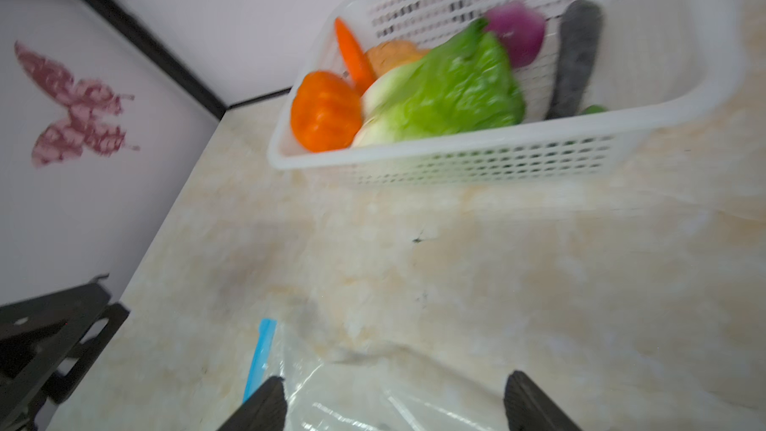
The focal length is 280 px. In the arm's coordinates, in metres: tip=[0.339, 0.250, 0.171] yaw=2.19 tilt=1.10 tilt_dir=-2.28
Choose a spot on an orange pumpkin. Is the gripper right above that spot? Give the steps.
Orange pumpkin: at (326, 107)
Spot straight below the gripper: (480, 407)
Error right in the picture ≈ -0.079 m
Error up in the picture ≈ 0.221 m
Picture right, in the arm's axes = (cos(yaw), sin(yaw)) = (cos(2.19), sin(2.19)) = (-0.580, 0.814)
Picture up, in the arm's axes = (-sin(yaw), cos(yaw)) = (-0.814, -0.580)
Move = error right · picture right + error up · picture up = -0.079 · (-0.580, 0.814) + 0.221 · (-0.814, -0.580) = (-0.134, -0.192) m
New position = tip + move = (0.339, 0.250) + (-0.134, -0.192) = (0.205, 0.058) m
Length of the move = √((-0.134)² + (-0.192)²) = 0.234 m
Lined up (within 0.02 m)? 0.234 ≥ 0.02, so no
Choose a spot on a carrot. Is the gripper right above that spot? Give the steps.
Carrot: at (357, 61)
Spot straight below the gripper: (480, 407)
Error right in the picture ≈ -0.077 m
Error up in the picture ≈ 0.347 m
Picture right, in the arm's axes = (cos(yaw), sin(yaw)) = (cos(2.19), sin(2.19)) = (-0.580, 0.814)
Picture up, in the arm's axes = (-sin(yaw), cos(yaw)) = (-0.814, -0.580)
Move = error right · picture right + error up · picture up = -0.077 · (-0.580, 0.814) + 0.347 · (-0.814, -0.580) = (-0.238, -0.264) m
New position = tip + move = (0.339, 0.250) + (-0.238, -0.264) = (0.101, -0.014) m
Length of the move = √((-0.238)² + (-0.264)²) = 0.355 m
Lined up (within 0.02 m)? 0.355 ≥ 0.02, so no
